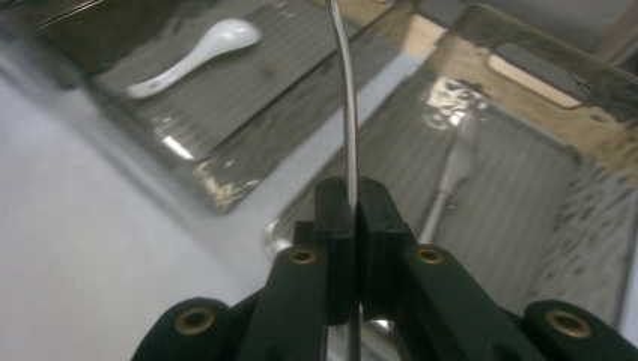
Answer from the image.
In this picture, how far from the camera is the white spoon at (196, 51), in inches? The camera is 11.6 inches from the white spoon at (196, 51).
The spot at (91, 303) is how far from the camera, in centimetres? Estimated at 20.1 centimetres.
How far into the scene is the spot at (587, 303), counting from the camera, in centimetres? About 17.4 centimetres.
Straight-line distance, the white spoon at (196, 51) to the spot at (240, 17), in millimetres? About 74 millimetres.
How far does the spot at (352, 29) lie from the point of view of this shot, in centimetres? Somewhere near 34.7 centimetres.
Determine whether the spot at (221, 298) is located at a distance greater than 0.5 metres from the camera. Nope.
